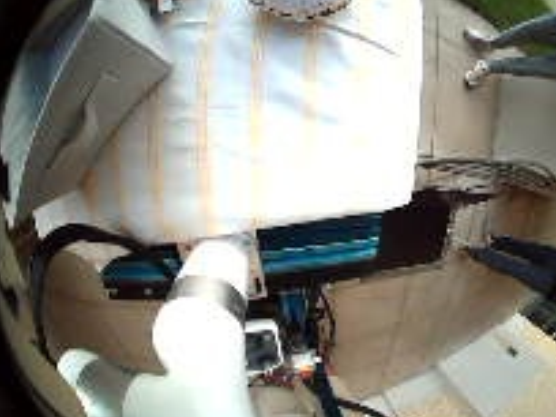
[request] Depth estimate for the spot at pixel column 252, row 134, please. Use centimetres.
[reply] 24.5 cm.
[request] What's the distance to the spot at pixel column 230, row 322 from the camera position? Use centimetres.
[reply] 19.1 cm.
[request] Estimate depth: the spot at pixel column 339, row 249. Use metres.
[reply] 0.375 m.
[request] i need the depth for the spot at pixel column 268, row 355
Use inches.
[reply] 17.9 in.
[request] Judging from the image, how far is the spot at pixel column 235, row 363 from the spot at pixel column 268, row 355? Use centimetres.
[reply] 37.7 cm.
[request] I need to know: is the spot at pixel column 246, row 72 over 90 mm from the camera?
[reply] Yep.
